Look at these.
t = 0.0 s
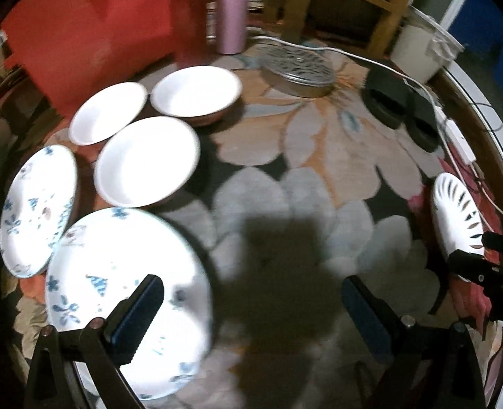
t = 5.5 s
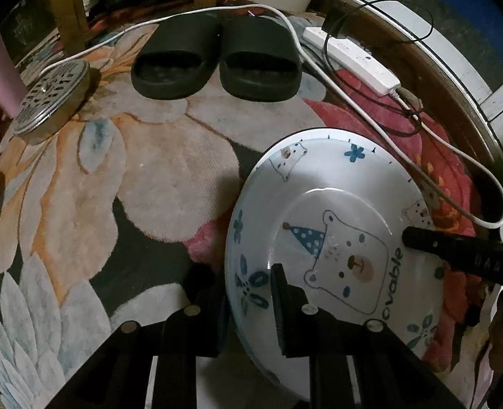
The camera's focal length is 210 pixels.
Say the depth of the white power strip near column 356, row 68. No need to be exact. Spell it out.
Twenty-six centimetres
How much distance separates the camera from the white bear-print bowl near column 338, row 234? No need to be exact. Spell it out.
Fifteen centimetres
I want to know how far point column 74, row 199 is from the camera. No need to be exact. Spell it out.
Fifteen centimetres
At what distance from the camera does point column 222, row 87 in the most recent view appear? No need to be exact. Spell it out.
Twenty-two centimetres
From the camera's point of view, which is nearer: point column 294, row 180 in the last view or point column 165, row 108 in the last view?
Point column 294, row 180 in the last view
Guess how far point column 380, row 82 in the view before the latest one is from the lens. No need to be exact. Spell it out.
Thirty-one centimetres
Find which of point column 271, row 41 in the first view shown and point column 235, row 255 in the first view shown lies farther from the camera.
Point column 271, row 41 in the first view shown
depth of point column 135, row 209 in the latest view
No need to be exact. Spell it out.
Sixteen centimetres
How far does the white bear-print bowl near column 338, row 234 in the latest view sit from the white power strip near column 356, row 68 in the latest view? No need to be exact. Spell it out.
Twenty-nine centimetres
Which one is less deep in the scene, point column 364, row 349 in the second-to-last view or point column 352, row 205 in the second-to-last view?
Point column 364, row 349 in the second-to-last view
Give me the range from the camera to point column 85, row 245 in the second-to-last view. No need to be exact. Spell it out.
Seventeen centimetres
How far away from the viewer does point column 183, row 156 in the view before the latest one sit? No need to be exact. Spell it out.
Twenty-one centimetres
